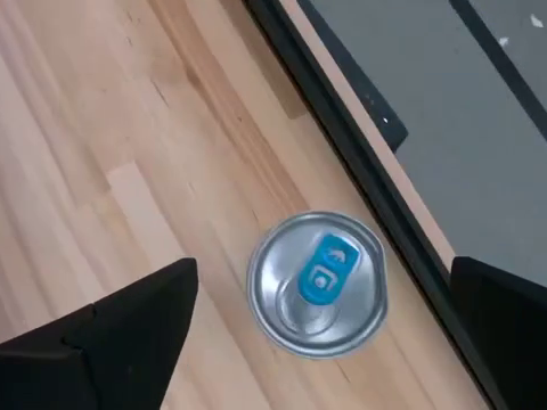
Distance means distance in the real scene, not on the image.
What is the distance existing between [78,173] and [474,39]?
135.3 cm

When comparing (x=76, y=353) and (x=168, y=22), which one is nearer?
(x=76, y=353)

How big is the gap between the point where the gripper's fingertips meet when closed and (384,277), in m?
0.035

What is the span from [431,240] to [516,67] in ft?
4.281

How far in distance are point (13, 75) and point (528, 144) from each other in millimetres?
1323

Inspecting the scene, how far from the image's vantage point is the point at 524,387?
0.244ft

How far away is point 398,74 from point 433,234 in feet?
3.403

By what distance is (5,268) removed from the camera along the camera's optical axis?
10.00 inches

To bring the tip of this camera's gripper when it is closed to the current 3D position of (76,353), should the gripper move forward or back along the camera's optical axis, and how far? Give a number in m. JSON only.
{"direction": "back", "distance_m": 0.050}

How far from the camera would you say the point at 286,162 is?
0.280m

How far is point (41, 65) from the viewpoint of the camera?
0.935 feet

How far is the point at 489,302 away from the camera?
8.5cm

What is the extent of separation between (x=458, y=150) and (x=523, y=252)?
36.1 centimetres

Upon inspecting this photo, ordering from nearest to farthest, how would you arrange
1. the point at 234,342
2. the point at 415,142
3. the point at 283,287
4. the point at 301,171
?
the point at 283,287, the point at 234,342, the point at 301,171, the point at 415,142

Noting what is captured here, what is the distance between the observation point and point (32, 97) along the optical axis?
11.00 inches

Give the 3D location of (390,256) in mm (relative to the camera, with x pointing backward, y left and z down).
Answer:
(-269, -87, 38)

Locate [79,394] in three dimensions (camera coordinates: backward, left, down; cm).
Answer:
(-5.9, 3.0, 3.0)

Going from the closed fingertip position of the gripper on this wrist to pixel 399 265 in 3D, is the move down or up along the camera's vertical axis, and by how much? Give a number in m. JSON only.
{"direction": "down", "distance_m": 0.026}

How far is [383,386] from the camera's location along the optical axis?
9.88 inches

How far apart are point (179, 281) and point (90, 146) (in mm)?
220

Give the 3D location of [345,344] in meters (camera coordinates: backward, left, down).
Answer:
(-0.127, -0.025, 0.049)

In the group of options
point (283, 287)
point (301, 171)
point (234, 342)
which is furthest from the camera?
point (301, 171)

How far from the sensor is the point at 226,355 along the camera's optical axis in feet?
0.821

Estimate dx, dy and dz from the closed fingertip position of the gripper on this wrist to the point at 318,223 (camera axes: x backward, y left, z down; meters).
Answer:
(-0.029, 0.000, -0.012)

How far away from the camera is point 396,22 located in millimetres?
1201

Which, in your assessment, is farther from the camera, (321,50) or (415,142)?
(415,142)

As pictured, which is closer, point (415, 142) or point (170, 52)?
point (170, 52)
